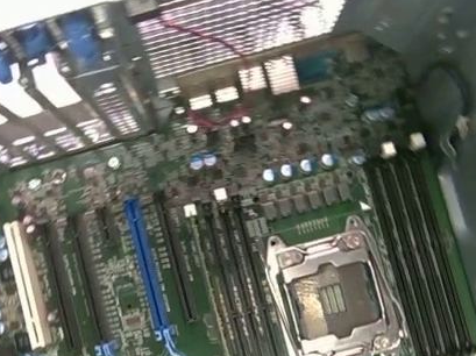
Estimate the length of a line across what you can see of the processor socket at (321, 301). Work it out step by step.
Real span ≈ 7.7 cm
Edge pixels: (279, 314), (388, 283)
Apparent span = √((388 − 279)² + (314 − 283)²) = 113 px
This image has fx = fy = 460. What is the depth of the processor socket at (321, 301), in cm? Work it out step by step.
Depth = focal length × real span ÷ apparent span = 460 × 7.7 ÷ 113 = 31.3 cm
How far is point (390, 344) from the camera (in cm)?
30.4
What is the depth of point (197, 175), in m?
0.32
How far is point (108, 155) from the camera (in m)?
0.32
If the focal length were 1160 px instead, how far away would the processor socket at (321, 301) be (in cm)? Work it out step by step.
Depth = focal length × real span ÷ apparent span = 1160 × 7.7 ÷ 113 = 79.0 cm
